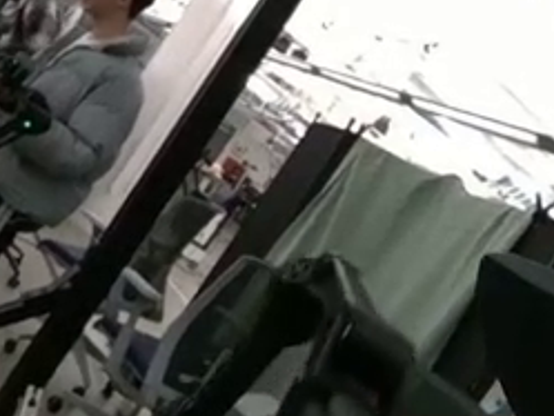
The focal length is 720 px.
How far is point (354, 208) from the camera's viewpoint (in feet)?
11.143

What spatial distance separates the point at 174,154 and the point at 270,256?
2592 mm

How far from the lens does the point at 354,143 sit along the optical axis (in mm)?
3507

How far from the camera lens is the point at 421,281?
2.971 m

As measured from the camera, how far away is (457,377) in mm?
2491

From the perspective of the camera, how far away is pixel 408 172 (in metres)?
3.368

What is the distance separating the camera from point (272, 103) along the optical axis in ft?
16.231

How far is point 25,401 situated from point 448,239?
7.552 ft

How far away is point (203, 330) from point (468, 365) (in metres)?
1.058

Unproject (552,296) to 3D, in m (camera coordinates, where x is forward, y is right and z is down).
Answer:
(0.097, 0.034, 0.011)

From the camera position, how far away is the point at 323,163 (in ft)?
11.796

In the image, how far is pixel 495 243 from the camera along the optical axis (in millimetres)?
2697

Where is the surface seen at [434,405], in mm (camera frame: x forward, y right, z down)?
(2274, 458, 586)

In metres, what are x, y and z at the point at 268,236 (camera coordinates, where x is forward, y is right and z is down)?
(3.543, -0.055, 0.136)

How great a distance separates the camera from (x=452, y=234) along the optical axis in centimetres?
296.3

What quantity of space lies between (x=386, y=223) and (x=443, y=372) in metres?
0.916
